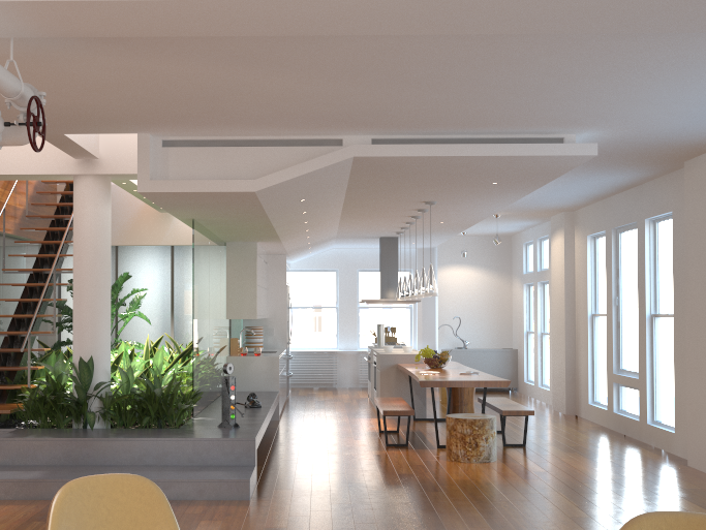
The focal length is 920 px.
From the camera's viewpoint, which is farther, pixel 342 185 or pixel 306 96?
pixel 342 185

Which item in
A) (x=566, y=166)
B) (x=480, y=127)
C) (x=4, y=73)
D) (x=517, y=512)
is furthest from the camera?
(x=566, y=166)

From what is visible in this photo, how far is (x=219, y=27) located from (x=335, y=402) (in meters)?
10.3

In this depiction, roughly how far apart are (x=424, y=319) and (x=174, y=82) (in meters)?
11.8

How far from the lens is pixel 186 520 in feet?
19.5

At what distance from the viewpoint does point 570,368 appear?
1233cm

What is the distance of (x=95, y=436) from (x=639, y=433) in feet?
18.9

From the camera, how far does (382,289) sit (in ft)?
46.2

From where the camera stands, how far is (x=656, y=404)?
9583 mm

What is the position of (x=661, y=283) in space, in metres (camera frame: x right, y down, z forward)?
(3.15, 0.19, 9.60)

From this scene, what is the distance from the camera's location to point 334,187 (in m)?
8.20

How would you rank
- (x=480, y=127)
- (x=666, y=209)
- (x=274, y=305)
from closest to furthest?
(x=480, y=127) < (x=666, y=209) < (x=274, y=305)

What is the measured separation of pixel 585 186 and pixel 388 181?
2.83 metres

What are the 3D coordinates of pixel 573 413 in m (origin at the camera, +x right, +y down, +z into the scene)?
(2.91, 1.98, 12.29)

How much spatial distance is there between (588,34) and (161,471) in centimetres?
443

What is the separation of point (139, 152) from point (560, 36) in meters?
3.44

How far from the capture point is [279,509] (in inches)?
247

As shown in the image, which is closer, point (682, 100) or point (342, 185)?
point (682, 100)

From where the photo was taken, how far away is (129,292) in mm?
11138

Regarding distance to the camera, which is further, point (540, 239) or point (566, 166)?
point (540, 239)

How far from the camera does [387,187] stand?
8.55 meters

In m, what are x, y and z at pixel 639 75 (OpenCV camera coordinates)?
(1.62, -1.07, 5.33)

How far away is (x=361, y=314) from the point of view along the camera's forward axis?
16819 millimetres
